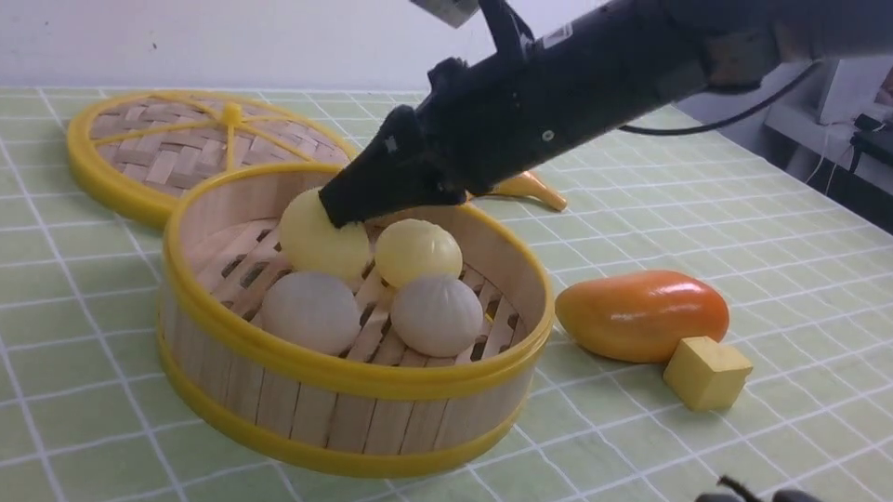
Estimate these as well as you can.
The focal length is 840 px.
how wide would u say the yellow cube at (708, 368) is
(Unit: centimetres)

5.0 cm

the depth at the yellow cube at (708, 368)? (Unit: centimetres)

53.3 cm

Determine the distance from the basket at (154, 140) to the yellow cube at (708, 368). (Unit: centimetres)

40.6 cm

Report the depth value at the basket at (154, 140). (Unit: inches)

23.3 in

